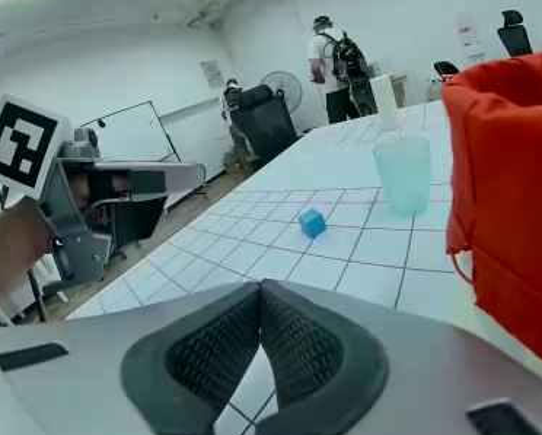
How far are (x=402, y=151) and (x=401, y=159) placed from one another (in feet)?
0.127

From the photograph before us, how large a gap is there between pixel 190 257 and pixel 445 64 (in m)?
3.141

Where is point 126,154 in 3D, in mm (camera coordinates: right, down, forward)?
(-2001, -801, 2593)

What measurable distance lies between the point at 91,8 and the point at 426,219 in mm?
4155

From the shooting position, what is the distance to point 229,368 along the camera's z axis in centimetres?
9.2

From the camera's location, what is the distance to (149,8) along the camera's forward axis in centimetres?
224.7

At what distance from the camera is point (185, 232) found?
21.57 inches

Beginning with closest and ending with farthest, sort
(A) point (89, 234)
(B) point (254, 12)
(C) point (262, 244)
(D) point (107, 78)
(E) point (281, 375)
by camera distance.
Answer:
(E) point (281, 375) < (A) point (89, 234) < (C) point (262, 244) < (D) point (107, 78) < (B) point (254, 12)

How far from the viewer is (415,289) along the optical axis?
0.677 ft

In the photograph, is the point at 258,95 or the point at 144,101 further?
the point at 144,101

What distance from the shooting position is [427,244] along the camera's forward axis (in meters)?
0.242

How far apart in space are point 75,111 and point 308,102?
12.229ft

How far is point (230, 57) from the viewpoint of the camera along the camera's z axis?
12.871 ft

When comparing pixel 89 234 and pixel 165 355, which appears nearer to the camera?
pixel 165 355

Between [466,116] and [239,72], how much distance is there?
16.434 ft

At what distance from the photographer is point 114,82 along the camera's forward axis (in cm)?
238.2

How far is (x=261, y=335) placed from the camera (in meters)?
0.112

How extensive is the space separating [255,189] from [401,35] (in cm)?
345.6

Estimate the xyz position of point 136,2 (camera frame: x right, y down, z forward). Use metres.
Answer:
(-2.090, -3.155, 1.999)

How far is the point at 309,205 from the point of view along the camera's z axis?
0.439 metres

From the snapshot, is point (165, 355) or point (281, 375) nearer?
point (165, 355)

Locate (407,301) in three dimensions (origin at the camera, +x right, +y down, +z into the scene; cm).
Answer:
(13.4, 8.8, 20.1)

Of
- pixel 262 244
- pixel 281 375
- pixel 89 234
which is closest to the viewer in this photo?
pixel 281 375
